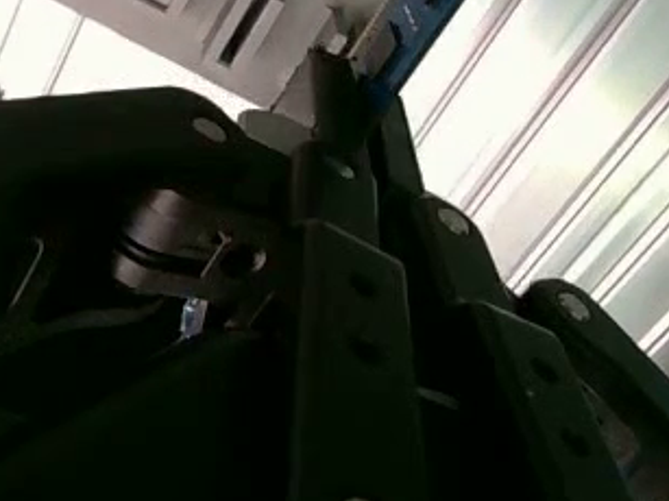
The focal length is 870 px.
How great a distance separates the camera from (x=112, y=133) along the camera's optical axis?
0.10m

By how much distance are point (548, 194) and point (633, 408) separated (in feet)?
0.88

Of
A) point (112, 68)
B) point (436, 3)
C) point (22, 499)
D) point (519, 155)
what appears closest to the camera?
point (22, 499)

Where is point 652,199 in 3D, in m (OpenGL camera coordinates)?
(0.136, 0.023, -0.377)

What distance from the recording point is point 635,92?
0.35m

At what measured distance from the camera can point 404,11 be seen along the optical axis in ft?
0.50

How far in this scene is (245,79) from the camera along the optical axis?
0.33 meters

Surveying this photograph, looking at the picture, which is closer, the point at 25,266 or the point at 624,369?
the point at 25,266

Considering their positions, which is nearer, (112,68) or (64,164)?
(64,164)

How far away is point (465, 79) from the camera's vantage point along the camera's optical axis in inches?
13.41

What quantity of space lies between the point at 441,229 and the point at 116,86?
24.0 cm

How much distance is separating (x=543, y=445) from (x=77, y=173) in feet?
0.18

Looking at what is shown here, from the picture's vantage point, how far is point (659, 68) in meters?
0.34

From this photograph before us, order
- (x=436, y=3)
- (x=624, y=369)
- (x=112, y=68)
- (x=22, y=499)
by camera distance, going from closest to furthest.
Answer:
(x=22, y=499), (x=624, y=369), (x=436, y=3), (x=112, y=68)

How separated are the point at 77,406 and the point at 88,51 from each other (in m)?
0.28

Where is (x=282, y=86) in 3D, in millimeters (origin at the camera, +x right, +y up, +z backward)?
(-20, 64, -330)

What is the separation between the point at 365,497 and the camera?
7.1cm

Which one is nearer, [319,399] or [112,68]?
[319,399]

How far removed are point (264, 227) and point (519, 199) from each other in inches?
11.00

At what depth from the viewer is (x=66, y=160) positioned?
9.2cm

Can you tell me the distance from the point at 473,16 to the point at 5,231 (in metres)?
0.27

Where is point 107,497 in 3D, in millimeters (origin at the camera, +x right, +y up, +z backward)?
(-17, -19, -66)

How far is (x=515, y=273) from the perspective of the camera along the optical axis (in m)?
0.40
